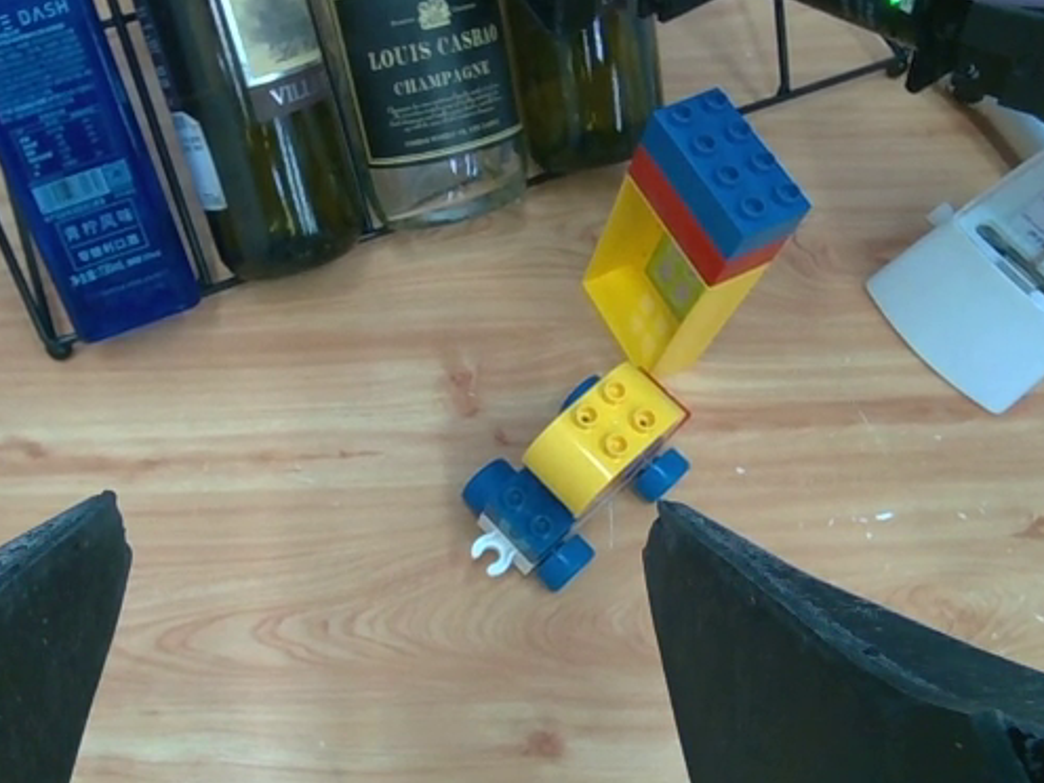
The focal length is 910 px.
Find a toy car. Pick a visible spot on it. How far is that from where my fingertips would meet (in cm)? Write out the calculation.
Where the fingertips would meet: at (385, 515), depth ≈ 14.9 cm
Toy car: at (575, 470), depth ≈ 35.1 cm
Ahead = object depth - fingertip depth = 35.1 - 14.9 = 20.2 cm
Right of the fingertips ≈ 7.1 cm
Down from the fingertips ≈ 0.6 cm
Distance = √(ahead² + right² + down²) = √(20.2² + 7.1² + 0.6²) = 21.4 cm
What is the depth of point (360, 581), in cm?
41.5
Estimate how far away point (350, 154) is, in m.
0.428
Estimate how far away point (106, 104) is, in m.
0.374
